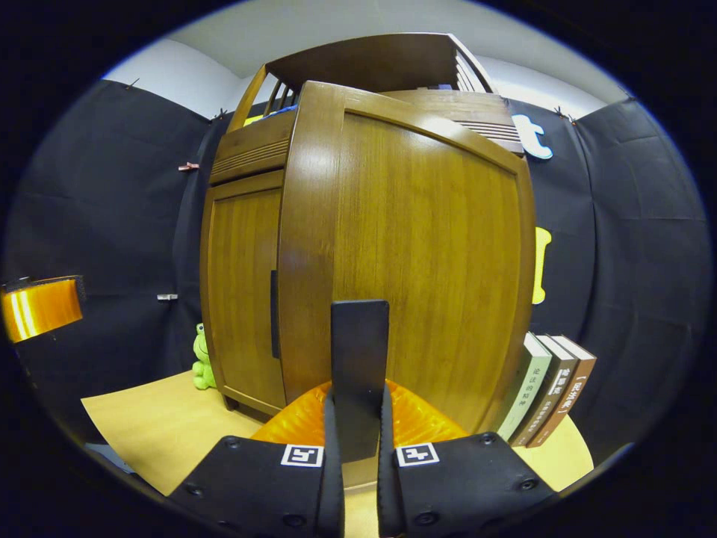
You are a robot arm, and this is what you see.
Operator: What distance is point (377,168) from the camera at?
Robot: Around 158 millimeters.
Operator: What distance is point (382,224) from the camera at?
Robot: Around 161 millimeters.
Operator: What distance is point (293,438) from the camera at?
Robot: Around 73 millimeters.
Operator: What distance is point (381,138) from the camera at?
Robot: Around 157 millimeters.
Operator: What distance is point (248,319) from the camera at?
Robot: Around 378 millimeters.
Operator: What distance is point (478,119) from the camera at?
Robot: Around 247 millimeters.
